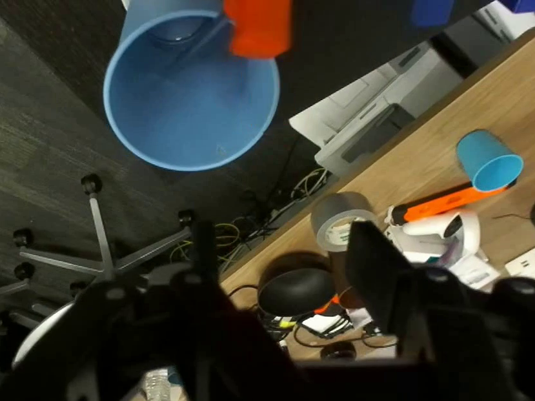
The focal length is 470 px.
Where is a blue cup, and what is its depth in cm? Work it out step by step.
Pixel: (493, 165)
Edge pixels: (474, 132), (505, 186)
Size in the image = sqrt((505 - 474)^2 + (186 - 132)^2) = 62 px
True size ≈ 10.3 cm
Depth = focal length * true size / size in the image = 470 * 10.3 / 62 = 78.1 cm
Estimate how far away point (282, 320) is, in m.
1.078
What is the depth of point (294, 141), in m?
1.642
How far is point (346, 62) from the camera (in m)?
0.397
